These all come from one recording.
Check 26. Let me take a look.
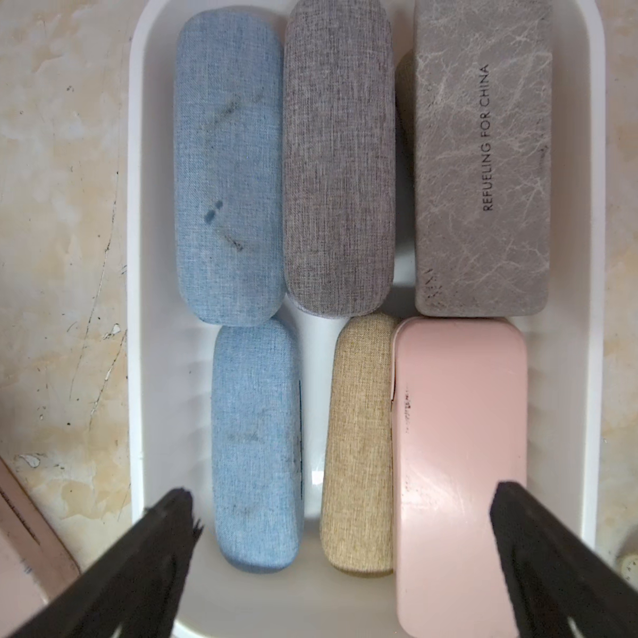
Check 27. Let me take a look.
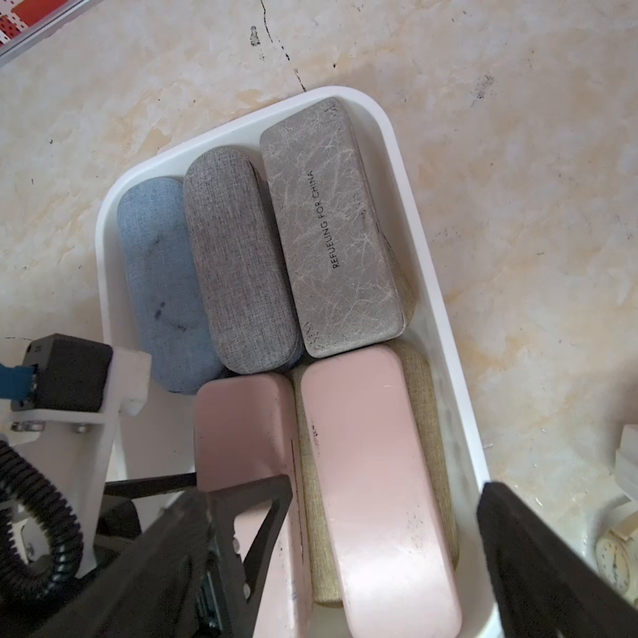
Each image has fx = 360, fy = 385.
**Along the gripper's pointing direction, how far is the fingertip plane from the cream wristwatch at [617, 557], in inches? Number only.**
3.2

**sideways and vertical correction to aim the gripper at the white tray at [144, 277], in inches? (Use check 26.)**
4.4 to the left / 0.6 up

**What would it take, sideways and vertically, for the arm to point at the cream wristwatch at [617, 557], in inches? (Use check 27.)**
7.1 to the right / 5.8 down

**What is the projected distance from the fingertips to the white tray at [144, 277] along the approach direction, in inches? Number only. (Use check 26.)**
5.0

